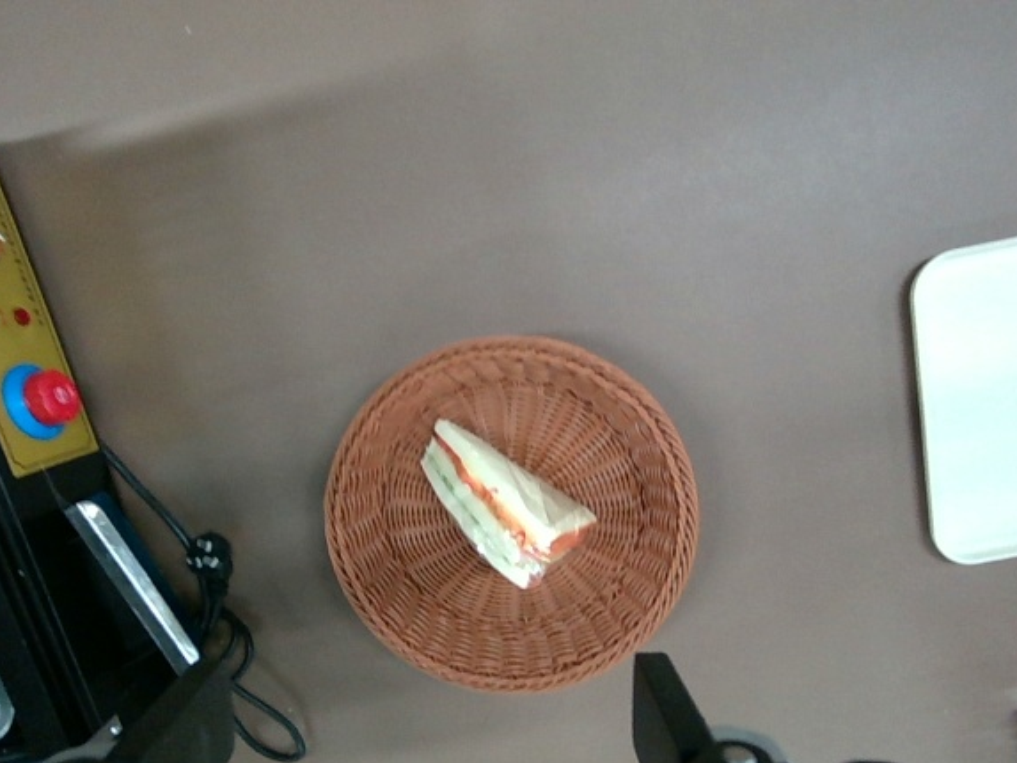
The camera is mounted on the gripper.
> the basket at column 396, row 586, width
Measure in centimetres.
29.7
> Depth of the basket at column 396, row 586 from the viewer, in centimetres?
59.1
